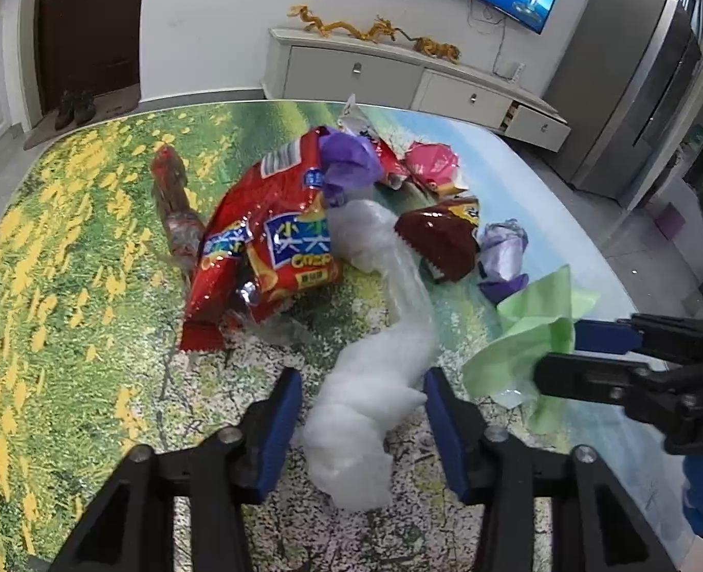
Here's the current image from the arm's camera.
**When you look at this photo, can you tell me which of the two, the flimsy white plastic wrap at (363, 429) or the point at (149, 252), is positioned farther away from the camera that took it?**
the point at (149, 252)

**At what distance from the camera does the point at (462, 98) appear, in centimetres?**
128.0 cm

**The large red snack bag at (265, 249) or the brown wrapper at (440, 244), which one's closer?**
the large red snack bag

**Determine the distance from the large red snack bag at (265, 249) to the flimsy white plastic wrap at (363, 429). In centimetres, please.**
7.2 cm

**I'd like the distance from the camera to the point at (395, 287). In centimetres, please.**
14.7 cm

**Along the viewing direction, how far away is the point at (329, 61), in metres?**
0.983 m

